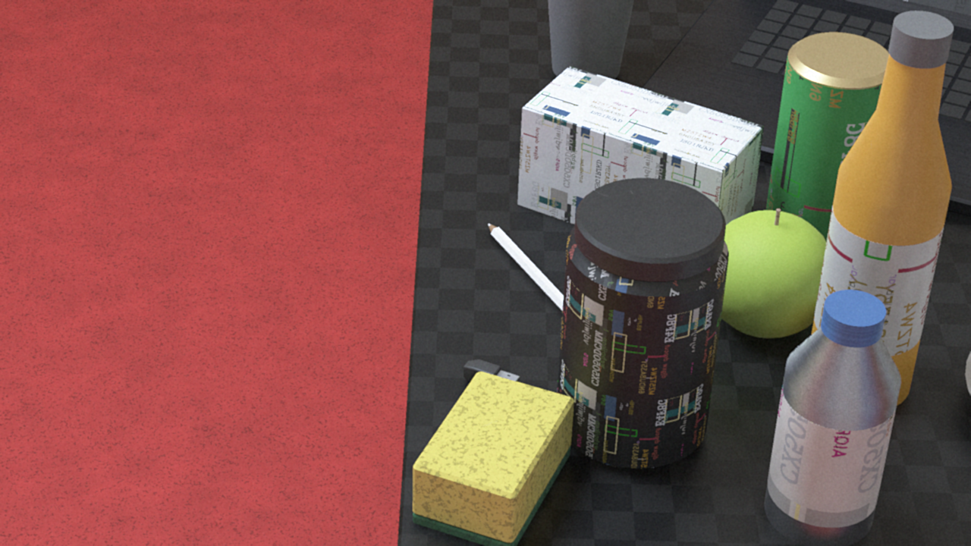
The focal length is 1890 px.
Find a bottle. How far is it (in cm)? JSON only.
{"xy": [834, 426], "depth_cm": 93.3}
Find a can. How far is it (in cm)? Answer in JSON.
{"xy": [822, 120], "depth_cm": 114.8}
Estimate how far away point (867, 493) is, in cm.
96.6
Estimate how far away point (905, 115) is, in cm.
97.5
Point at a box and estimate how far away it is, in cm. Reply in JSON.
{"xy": [628, 142], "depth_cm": 115.9}
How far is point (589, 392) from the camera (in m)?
1.001
